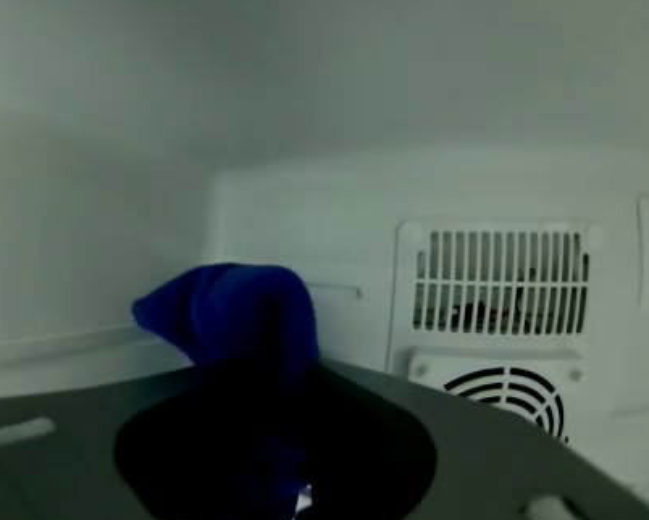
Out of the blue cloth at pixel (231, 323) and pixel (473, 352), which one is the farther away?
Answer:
pixel (473, 352)
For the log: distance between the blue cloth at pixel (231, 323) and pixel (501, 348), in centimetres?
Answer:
11.8 cm
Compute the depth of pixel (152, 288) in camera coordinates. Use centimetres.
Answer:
11.6 cm
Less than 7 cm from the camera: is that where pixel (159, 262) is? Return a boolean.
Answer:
false
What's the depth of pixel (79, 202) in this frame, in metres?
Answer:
0.074 m
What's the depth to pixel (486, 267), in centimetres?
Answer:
10.5 cm
